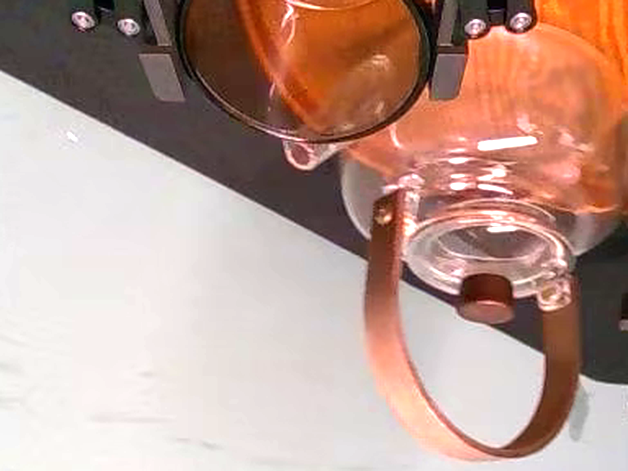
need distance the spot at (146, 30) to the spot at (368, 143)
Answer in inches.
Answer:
about 5.7 inches
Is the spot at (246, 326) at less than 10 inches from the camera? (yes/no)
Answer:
no
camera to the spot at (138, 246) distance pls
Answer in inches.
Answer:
about 16.6 inches
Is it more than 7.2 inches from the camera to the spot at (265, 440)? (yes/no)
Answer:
yes
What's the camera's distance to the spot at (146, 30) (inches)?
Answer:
about 6.4 inches
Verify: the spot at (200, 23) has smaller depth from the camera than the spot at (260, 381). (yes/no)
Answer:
yes
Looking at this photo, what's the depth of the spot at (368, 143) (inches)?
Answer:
about 11.5 inches
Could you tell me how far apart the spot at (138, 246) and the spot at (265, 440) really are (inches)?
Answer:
about 6.4 inches
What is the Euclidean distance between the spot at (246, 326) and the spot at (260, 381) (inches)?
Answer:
about 1.6 inches
